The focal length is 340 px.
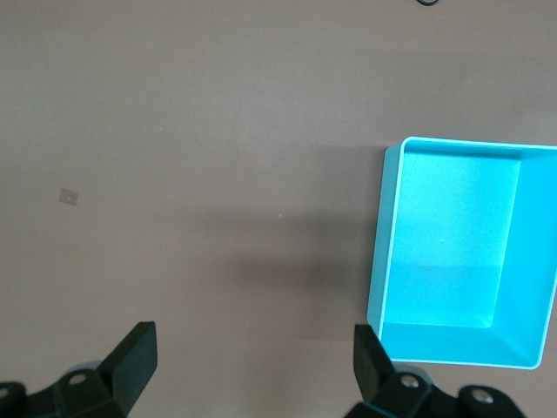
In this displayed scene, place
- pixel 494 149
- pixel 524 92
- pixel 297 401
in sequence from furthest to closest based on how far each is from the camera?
1. pixel 297 401
2. pixel 524 92
3. pixel 494 149

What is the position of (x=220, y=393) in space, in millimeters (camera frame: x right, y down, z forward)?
(-109, 332, 607)

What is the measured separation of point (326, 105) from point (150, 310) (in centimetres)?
45.4

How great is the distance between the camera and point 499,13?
504 mm

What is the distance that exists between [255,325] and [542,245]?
462 mm

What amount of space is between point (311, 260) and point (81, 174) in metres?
0.404

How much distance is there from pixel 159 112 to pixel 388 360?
516 millimetres

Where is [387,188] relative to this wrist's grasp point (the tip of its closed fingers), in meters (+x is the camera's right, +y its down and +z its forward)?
(0.170, -0.092, 0.335)

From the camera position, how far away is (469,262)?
1.845 ft

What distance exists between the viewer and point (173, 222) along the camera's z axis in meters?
0.558

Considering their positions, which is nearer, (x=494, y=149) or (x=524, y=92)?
(x=494, y=149)

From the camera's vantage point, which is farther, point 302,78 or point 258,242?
point 258,242

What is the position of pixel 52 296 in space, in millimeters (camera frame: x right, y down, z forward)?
(-397, 150, 581)

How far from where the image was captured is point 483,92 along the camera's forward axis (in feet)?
1.711

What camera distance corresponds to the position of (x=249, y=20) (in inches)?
20.01

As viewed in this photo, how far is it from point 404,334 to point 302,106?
1.333 ft

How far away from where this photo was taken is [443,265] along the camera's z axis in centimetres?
56.4

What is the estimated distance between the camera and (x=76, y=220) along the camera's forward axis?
559 millimetres

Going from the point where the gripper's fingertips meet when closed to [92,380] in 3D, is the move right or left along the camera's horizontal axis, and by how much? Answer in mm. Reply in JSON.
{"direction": "left", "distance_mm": 49}

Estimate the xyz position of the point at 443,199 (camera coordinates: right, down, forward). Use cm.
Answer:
(26.5, -1.7, 54.6)

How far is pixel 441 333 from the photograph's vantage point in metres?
0.560

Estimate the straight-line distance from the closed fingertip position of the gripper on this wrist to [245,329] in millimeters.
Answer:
451

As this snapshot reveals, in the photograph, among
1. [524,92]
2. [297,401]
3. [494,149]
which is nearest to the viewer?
[494,149]

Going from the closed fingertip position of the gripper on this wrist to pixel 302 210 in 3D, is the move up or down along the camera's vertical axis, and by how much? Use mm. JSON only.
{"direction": "up", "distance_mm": 60}

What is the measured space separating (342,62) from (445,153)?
0.217 metres

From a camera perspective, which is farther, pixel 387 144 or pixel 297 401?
pixel 297 401

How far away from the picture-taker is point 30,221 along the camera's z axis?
1.838 feet
